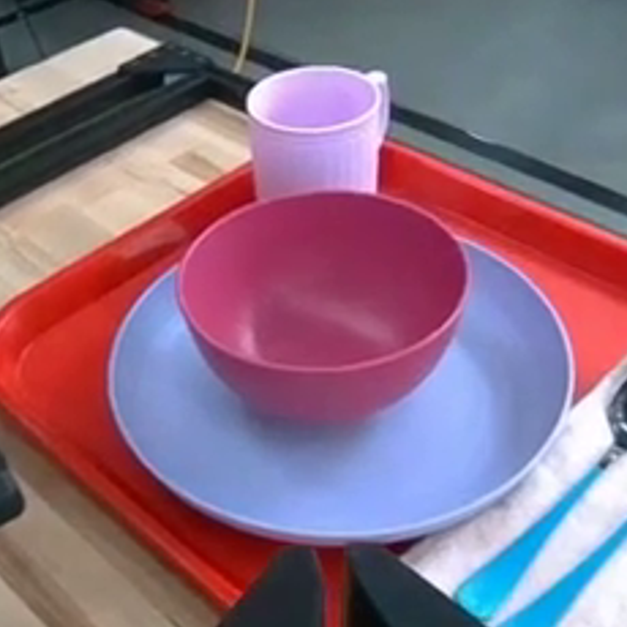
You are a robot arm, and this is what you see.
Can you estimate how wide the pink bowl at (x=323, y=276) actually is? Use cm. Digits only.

14.2

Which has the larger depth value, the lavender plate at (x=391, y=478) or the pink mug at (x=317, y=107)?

pink mug

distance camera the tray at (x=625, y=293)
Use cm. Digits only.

55.2

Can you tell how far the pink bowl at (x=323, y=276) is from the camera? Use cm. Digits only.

50.8

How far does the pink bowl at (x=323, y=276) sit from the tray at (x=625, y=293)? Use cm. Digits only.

19.9

